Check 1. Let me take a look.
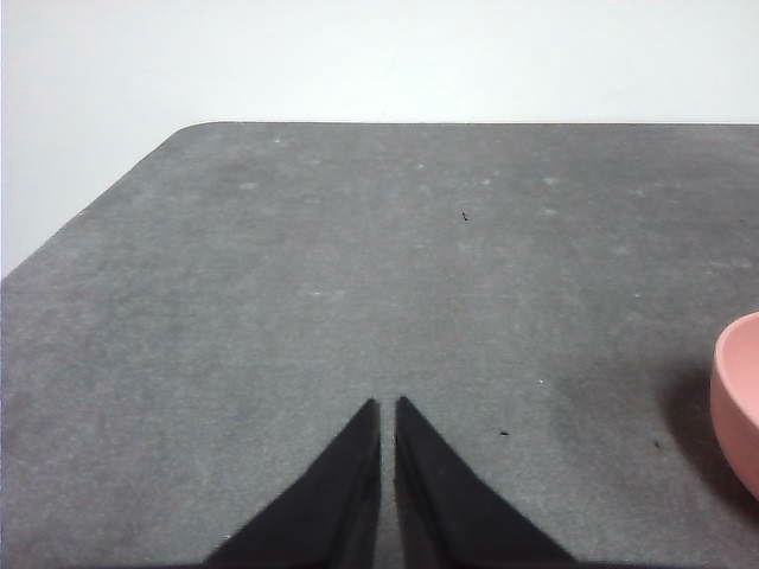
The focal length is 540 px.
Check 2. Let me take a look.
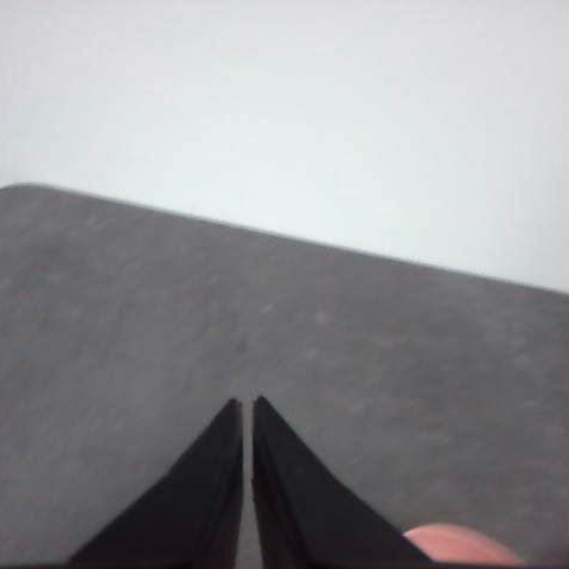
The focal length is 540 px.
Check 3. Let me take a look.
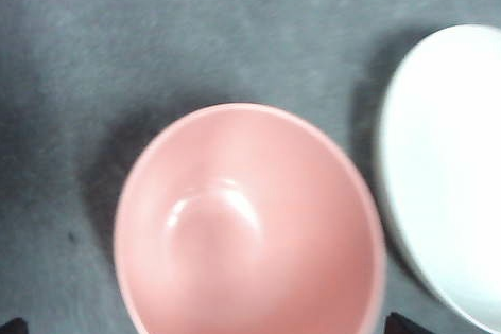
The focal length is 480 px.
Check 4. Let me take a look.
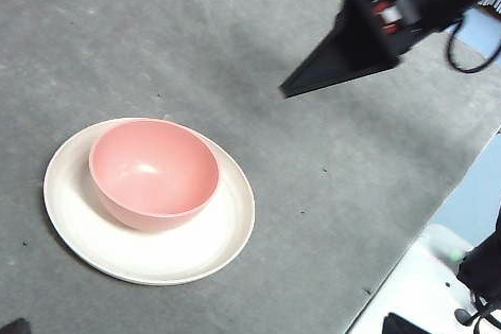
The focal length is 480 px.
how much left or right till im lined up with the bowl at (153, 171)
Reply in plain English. For the bowl at (153, 171): 5.8 cm to the left.
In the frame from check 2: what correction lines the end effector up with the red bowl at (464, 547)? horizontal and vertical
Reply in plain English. Slide 14.0 cm to the right and 21.4 cm down.
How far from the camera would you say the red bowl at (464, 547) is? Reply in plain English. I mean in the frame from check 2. Close to 35.5 cm.
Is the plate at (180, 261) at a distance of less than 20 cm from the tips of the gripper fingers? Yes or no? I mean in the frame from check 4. No.
